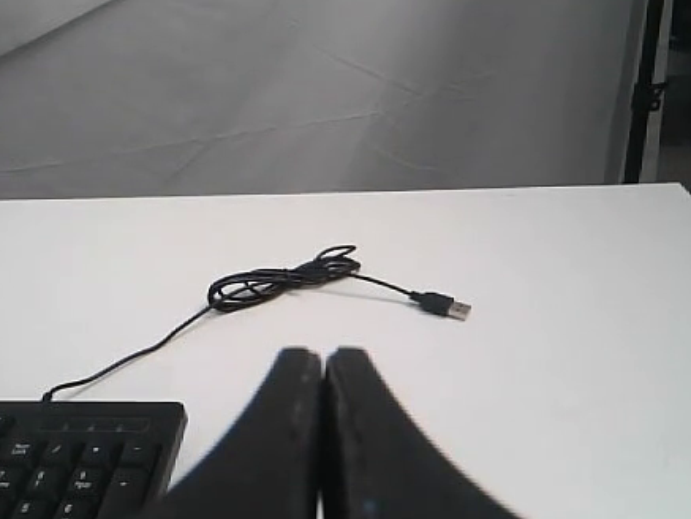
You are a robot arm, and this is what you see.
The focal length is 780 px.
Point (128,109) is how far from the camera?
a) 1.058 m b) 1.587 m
a)
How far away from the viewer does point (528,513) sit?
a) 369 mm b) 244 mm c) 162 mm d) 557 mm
a)
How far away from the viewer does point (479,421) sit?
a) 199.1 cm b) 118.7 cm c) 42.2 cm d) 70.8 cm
c)
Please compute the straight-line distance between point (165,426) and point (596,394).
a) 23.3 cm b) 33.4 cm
a)
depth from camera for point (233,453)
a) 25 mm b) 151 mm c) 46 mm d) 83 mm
d)
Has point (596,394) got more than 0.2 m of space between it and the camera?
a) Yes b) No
a)
